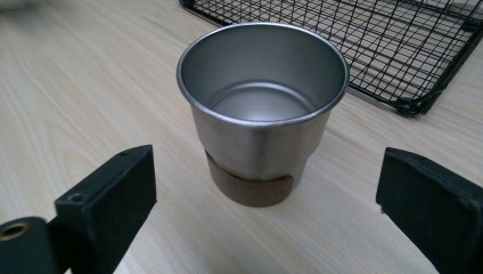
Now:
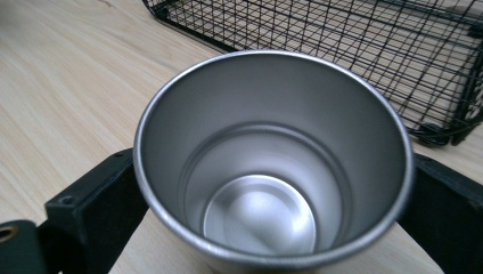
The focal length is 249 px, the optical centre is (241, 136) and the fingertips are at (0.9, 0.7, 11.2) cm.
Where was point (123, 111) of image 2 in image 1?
[156, 79]
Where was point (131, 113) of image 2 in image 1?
[162, 80]
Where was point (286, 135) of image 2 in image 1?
[279, 89]
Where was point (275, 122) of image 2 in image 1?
[270, 80]
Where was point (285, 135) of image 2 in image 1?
[278, 89]
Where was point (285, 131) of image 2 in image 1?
[277, 88]
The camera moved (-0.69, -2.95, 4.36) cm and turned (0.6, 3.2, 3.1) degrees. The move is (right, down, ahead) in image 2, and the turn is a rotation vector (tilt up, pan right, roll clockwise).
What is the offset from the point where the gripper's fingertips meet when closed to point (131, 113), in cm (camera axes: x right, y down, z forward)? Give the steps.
In image 1: (162, 80)
Lens distortion: small
Corrected for the turn = (162, 80) rotated by (-0.6, -3.2, -3.1) degrees = (144, 86)
Shift in y = 86 − 113 = -27 px
Pixels from centre = 86 − 136 = -50 px
Depth = (focal length × move down − pixels from centre × move ahead) ÷ shift = (249 × (-2.95) − (-50) × 4.36) ÷ (-27) = (-734.55 − (-218)) ÷ (-27) = -516.55 ÷ (-27) = 19.1 cm
Right of the camera = (x − centre x) × depth ÷ focal length = (131 − 241) × 19.1 ÷ 249 = -8.4 cm
Down from the camera = (y − centre y) × depth ÷ focal length = (113 − 136) × 19.1 ÷ 249 = -1.8 cm
Offset = (right, down, depth) − fingertips = (-8.4, -1.8, 19.1) − (0.9, 0.7, 11.2) = (-9.3, -2.5, 7.9) cm
Would closing now pinch that exact spot? no
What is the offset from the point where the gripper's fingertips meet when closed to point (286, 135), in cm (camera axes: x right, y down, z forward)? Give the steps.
In image 1: (279, 89)
Lens distortion: small
Corrected for the turn = (279, 89) rotated by (-0.6, -3.2, -3.1) degrees = (262, 90)
Shift in y = 90 − 135 = -45 px
Pixels from centre = 90 − 136 = -46 px
Depth = (focal length × move down − pixels from centre × move ahead) ÷ shift = (249 × (-2.95) − (-46) × 4.36) ÷ (-45) = (-734.55 − (-200.56)) ÷ (-45) = -533.99 ÷ (-45) = 11.9 cm
Right of the camera = (x − centre x) × depth ÷ focal length = (286 − 241) × 11.9 ÷ 249 = 2.2 cm
Down from the camera = (y − centre y) × depth ÷ focal length = (135 − 136) × 11.9 ÷ 249 = 0.0 cm
Offset = (right, down, depth) − fingertips = (2.2, 0.0, 11.9) − (0.9, 0.7, 11.2) = (1.3, -0.7, 0.7) cm
Would closing now pinch that exact spot? maybe
